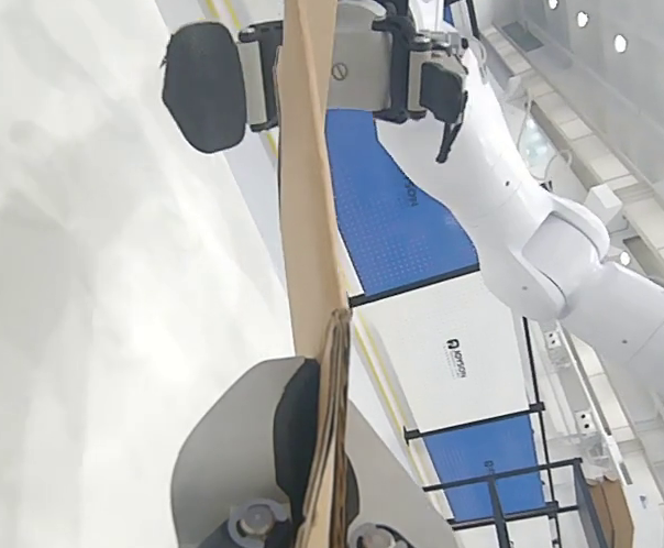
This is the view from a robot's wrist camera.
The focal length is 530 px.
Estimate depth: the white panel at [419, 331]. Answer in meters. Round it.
Approximately 3.8 m
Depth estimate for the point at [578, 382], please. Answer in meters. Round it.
Approximately 5.3 m
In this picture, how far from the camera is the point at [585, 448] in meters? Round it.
Approximately 4.6 m
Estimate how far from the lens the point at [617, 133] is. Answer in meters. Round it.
Approximately 6.5 m
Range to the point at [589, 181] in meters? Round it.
Approximately 6.4 m
